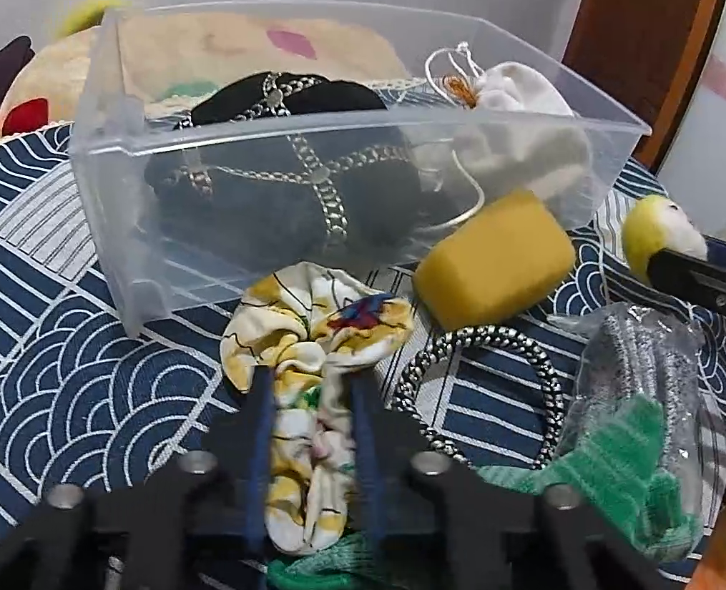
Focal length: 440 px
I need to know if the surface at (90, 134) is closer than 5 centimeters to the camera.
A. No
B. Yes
A. No
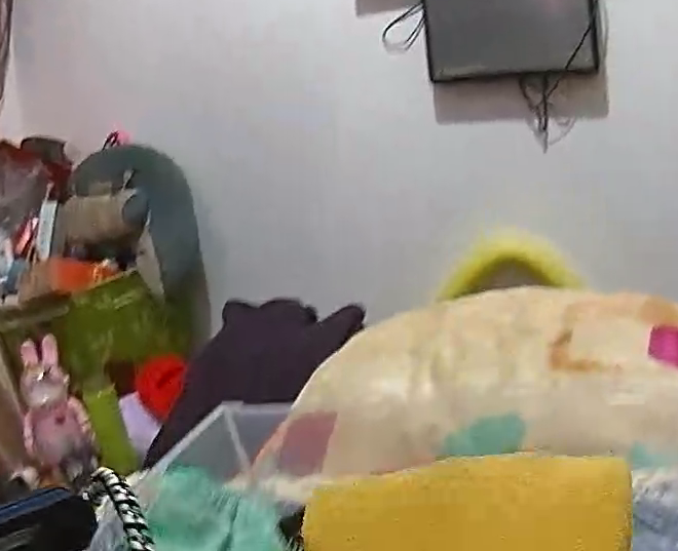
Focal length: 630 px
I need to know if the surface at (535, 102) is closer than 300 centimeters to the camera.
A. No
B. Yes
B. Yes
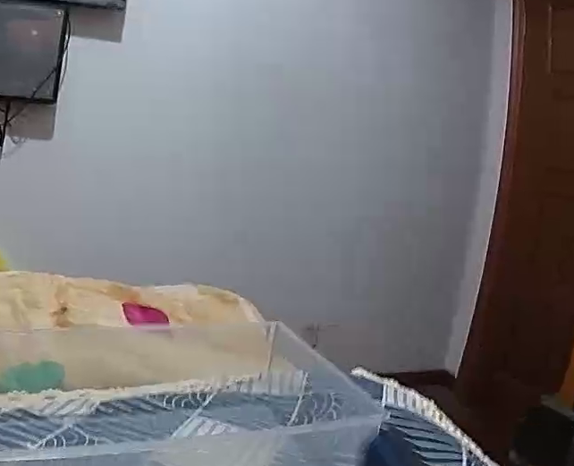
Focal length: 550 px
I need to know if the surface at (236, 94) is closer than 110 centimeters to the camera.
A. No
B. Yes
A. No
